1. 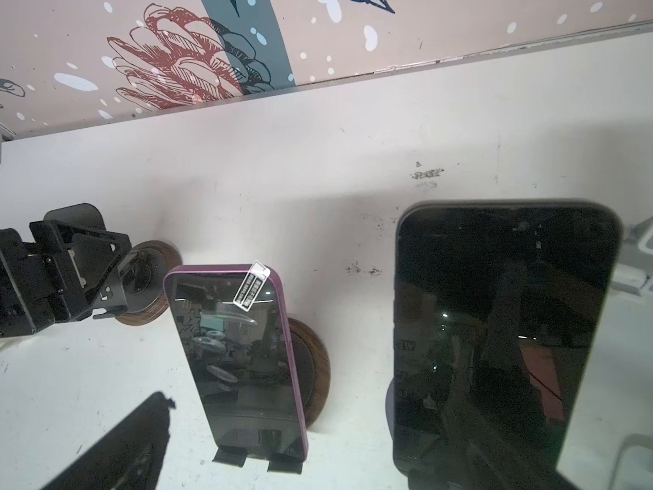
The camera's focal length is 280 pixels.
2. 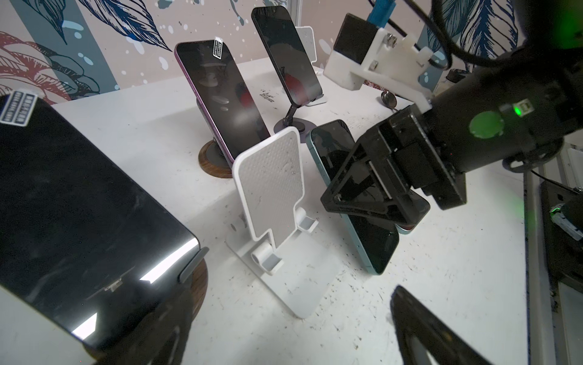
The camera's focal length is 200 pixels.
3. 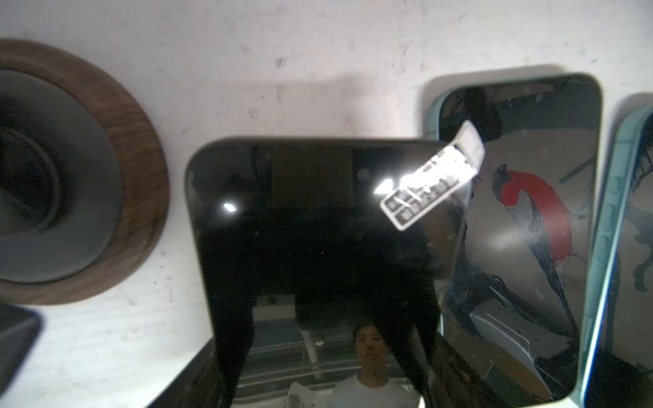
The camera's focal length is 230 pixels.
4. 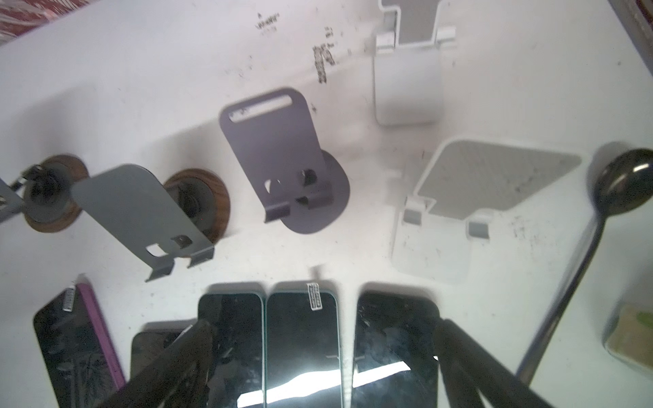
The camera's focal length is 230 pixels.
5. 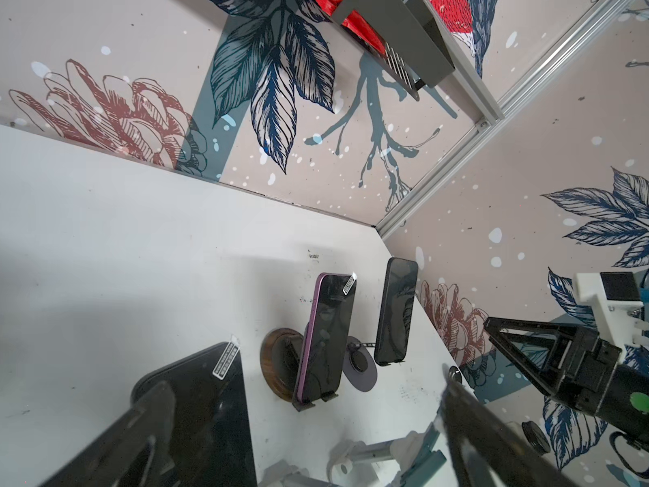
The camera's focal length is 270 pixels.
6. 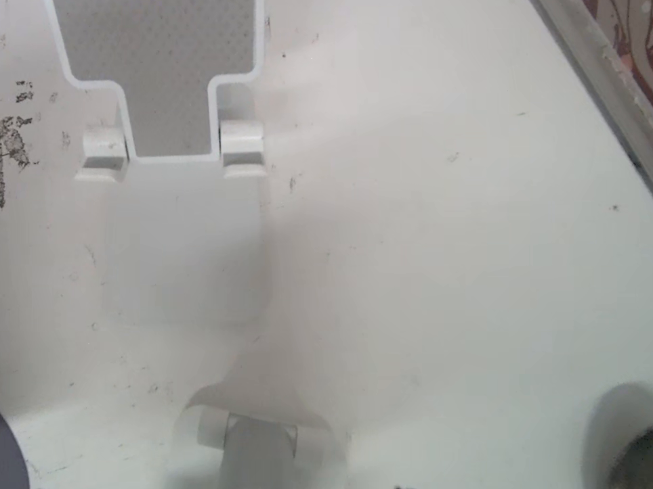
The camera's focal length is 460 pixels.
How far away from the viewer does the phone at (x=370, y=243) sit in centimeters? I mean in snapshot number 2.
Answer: 19.8 cm
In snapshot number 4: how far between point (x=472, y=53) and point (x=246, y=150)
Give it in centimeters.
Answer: 24.8 cm
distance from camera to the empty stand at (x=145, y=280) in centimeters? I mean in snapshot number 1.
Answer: 31.0 cm
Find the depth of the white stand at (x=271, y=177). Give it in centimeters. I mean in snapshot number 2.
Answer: 14.4 cm
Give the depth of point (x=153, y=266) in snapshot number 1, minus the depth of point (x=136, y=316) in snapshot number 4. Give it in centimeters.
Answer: 6.5 cm
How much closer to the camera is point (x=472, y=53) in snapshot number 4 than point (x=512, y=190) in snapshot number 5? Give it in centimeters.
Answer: 45.7 cm
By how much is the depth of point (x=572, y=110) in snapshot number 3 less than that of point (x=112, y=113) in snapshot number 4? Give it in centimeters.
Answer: 20.8 cm
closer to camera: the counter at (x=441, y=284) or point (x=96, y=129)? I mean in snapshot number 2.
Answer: the counter at (x=441, y=284)
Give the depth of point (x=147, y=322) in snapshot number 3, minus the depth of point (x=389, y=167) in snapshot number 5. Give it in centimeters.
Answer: -65.5 cm
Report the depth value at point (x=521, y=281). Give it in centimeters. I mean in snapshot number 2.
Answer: 21.6 cm
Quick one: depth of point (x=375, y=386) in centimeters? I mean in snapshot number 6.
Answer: 19.3 cm
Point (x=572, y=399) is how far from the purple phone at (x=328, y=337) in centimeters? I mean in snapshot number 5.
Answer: 24.0 cm
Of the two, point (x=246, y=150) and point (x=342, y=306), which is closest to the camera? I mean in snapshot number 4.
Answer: point (x=246, y=150)
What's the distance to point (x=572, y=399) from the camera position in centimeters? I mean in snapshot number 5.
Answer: 28.0 cm
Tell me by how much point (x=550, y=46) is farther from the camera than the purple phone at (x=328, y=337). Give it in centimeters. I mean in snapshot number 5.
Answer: 31.6 cm
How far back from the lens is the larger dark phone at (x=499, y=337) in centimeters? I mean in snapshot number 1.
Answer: 12.0 cm
